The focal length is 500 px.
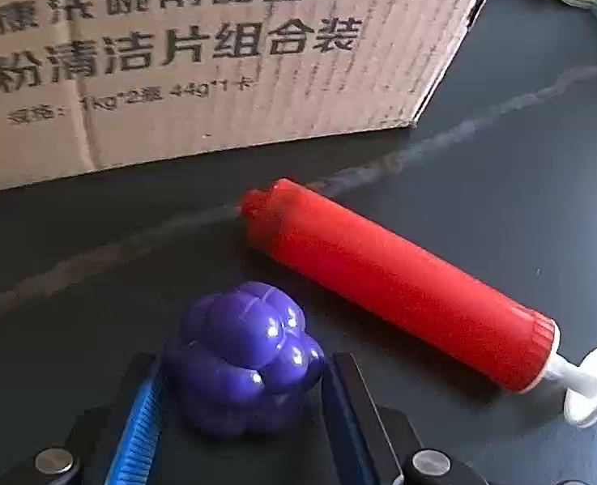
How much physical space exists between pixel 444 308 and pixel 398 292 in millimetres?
14

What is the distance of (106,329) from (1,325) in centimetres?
3.4

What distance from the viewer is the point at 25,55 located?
0.348ft

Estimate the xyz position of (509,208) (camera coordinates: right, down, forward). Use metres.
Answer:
(0.086, -0.014, 0.191)

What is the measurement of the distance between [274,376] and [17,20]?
0.10 meters

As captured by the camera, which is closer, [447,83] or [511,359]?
[511,359]

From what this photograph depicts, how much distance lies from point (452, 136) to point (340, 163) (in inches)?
2.27

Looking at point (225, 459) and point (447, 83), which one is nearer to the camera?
point (225, 459)

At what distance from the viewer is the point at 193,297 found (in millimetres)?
147

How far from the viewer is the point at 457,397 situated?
0.479 feet

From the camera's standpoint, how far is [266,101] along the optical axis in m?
0.16

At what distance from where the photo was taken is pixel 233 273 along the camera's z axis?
0.15 m

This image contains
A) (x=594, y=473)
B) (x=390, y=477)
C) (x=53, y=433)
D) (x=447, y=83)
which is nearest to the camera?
(x=390, y=477)

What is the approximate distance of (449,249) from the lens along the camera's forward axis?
0.572ft

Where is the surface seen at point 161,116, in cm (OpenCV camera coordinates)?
(-4.2, -3.9, 14.6)

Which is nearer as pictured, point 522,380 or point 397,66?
point 522,380

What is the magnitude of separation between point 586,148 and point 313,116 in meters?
0.15

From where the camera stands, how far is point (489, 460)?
0.14m

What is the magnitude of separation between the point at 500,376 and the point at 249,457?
77mm

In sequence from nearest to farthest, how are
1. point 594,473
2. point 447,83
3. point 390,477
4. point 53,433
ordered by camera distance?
1. point 390,477
2. point 53,433
3. point 594,473
4. point 447,83

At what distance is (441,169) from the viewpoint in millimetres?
194

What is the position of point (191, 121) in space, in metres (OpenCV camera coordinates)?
(-0.034, -0.039, 0.153)

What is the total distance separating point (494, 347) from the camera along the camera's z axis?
5.35 inches
